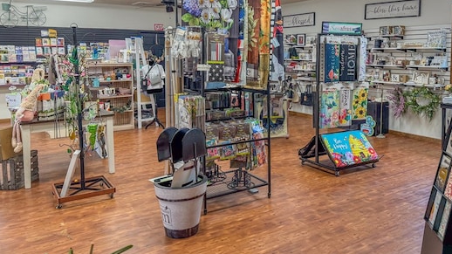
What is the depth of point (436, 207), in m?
2.432
